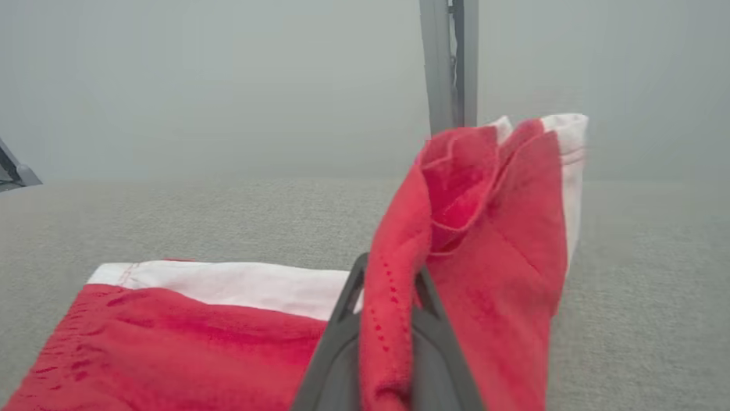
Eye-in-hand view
[request] Does point column 294, row 149 sit beyond the 93 cm mark from the camera? Reply YES or NO.
[reply] NO
[request] Now determine: point column 724, row 176 or point column 564, row 332, which is farther from the camera?
[reply] point column 724, row 176
[request] Which is nearer to us in this shot, point column 641, row 269 or point column 304, row 209?
[reply] point column 641, row 269
[request] How far is point column 185, row 134 from me, looking through this camera?
[reply] approx. 73.2 cm
[request] Check whether the distance from the camera to point column 39, row 109 is below 120 cm. Reply YES or NO.
[reply] YES
[request] distance point column 304, row 209 and point column 724, row 176
[reply] approx. 57.9 cm
